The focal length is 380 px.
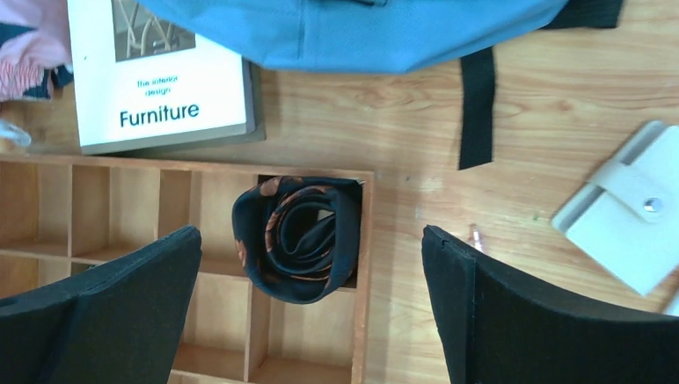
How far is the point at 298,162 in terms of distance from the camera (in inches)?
12.93

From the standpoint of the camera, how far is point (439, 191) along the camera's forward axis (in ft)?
1.023

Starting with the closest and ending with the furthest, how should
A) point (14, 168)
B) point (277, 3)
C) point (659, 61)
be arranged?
1. point (277, 3)
2. point (659, 61)
3. point (14, 168)

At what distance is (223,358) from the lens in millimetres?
327

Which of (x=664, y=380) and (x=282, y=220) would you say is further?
(x=282, y=220)

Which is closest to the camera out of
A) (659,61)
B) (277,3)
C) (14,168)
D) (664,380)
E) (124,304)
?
(664,380)

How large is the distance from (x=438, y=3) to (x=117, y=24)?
0.854 ft

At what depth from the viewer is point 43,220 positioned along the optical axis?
36.8 centimetres

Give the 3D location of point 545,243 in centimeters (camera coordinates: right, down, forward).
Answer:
(16.1, 4.1, 30.1)

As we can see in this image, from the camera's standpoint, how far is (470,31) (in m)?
0.254

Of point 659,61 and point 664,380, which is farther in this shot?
point 659,61

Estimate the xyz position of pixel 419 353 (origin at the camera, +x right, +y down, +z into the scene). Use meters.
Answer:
(0.067, 0.136, 0.321)

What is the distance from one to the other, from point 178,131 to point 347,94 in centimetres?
14.3

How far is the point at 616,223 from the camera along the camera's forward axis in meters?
0.277

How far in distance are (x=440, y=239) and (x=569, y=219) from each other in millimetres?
214

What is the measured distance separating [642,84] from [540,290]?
28.7cm

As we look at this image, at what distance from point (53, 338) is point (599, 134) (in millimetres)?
343

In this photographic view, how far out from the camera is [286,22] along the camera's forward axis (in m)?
0.257

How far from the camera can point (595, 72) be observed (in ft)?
0.948

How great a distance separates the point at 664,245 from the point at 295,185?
26.1 cm

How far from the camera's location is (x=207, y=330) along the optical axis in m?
0.344

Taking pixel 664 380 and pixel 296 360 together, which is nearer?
pixel 664 380

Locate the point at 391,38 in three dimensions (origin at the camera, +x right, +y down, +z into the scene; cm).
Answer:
(3.6, -10.6, 25.9)
